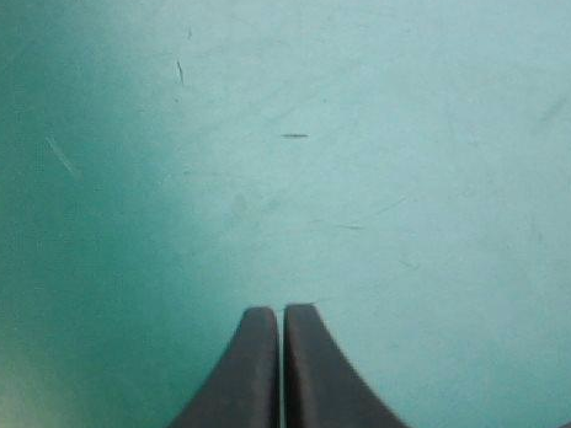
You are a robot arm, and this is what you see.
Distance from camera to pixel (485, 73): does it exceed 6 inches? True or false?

true

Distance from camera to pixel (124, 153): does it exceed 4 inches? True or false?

true

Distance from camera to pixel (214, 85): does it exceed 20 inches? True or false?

false

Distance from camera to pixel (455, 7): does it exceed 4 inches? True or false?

true

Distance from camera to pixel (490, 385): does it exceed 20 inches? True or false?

false

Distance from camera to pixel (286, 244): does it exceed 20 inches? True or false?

false

